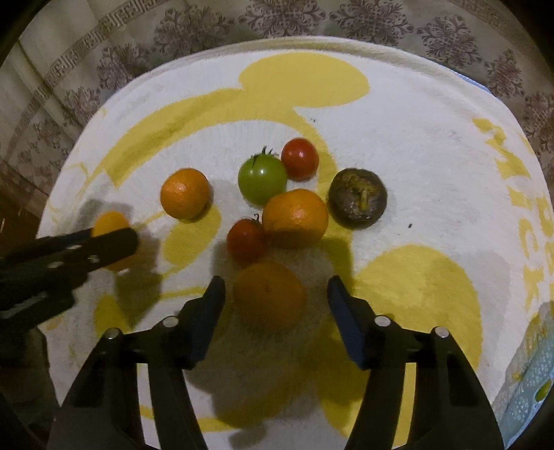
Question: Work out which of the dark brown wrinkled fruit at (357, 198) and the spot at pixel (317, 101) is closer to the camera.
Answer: The dark brown wrinkled fruit at (357, 198).

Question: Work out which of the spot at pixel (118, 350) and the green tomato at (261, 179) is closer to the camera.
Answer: The spot at pixel (118, 350).

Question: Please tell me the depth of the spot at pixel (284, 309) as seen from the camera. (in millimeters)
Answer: Its depth is about 100 millimeters.

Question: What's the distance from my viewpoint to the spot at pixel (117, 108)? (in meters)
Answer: The camera is 0.24 meters from the spot at pixel (117, 108).

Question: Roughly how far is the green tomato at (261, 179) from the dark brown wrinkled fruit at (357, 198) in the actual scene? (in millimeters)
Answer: About 58 millimeters apart.

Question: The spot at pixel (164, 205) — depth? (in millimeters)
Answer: It's about 134 millimeters away.

